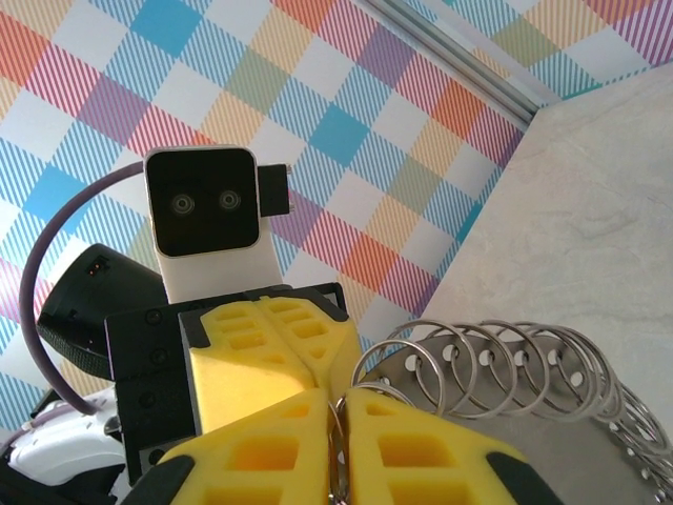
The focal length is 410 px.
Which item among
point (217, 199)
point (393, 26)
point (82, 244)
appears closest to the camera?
point (217, 199)

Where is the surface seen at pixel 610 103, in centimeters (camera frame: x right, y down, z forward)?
(40.7, -21.9, 59.7)

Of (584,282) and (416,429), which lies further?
(584,282)

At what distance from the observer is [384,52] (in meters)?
0.773

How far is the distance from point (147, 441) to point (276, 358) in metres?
0.081

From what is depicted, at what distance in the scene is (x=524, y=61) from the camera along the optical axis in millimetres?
715

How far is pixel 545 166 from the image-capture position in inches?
26.07

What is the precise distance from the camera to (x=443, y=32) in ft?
2.496

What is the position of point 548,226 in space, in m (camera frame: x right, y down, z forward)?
(0.305, -0.038, 0.579)

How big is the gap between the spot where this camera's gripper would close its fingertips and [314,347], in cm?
2.4

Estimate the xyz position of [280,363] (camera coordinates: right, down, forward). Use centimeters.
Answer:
(-1.3, 2.8, 10.5)

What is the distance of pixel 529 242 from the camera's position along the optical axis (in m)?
0.598

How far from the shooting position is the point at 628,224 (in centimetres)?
46.1

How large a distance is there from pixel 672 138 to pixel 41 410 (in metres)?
0.733

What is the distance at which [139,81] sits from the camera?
69.6cm

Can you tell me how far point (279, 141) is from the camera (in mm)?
750

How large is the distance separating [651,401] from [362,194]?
54.5cm

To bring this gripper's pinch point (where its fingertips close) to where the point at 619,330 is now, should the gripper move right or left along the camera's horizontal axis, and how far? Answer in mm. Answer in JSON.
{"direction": "right", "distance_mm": 283}

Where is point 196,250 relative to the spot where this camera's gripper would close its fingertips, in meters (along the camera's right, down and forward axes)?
(-0.056, -0.036, 0.073)

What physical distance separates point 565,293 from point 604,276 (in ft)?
0.159

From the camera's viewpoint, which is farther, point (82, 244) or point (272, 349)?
point (82, 244)

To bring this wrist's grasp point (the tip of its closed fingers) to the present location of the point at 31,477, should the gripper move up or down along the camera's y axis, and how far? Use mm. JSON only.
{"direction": "down", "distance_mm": 164}

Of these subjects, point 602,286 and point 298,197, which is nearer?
point 602,286

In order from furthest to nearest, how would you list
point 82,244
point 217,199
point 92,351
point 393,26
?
1. point 393,26
2. point 82,244
3. point 92,351
4. point 217,199

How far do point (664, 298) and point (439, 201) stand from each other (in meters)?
0.474

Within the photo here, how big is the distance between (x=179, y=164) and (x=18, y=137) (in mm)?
705

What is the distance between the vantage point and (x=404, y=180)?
803mm
